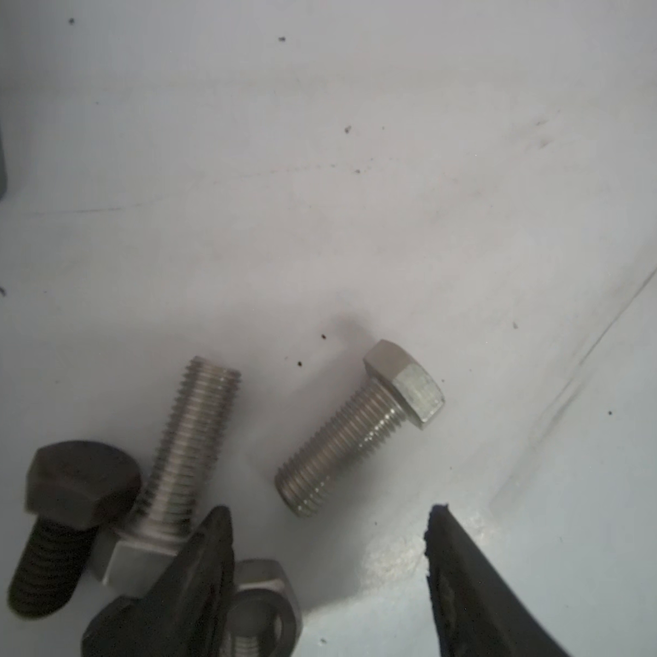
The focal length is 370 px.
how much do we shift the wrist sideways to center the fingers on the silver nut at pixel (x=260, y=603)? Left 18 mm.
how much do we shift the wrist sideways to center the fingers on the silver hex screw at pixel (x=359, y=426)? Right 9 mm.
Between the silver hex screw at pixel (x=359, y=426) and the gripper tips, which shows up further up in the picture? The silver hex screw at pixel (x=359, y=426).
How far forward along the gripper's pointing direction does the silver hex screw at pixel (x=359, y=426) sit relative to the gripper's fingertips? 15 mm.
